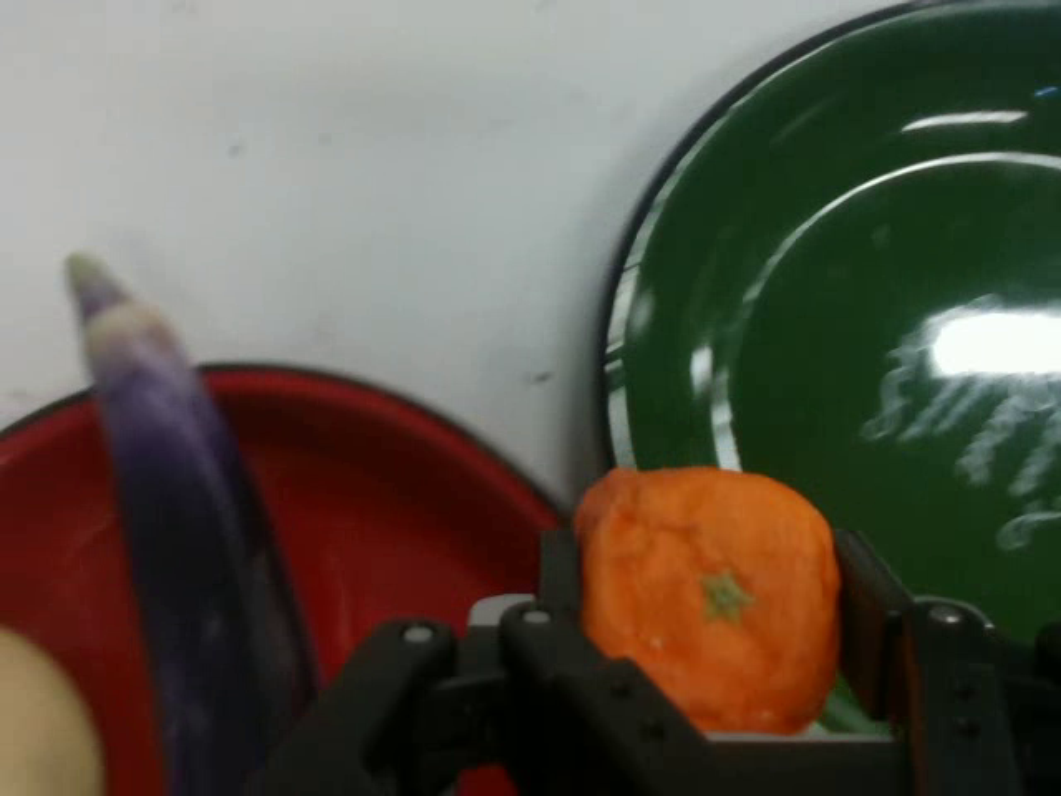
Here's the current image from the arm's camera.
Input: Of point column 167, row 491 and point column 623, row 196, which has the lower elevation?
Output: point column 623, row 196
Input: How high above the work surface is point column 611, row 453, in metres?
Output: 0.032
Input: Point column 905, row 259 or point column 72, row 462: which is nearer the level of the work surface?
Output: point column 905, row 259
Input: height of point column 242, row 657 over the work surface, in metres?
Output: 0.051
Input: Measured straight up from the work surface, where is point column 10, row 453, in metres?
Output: 0.034
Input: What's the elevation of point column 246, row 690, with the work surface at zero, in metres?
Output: 0.051
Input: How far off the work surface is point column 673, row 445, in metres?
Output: 0.018
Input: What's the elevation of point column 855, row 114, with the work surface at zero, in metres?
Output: 0.015
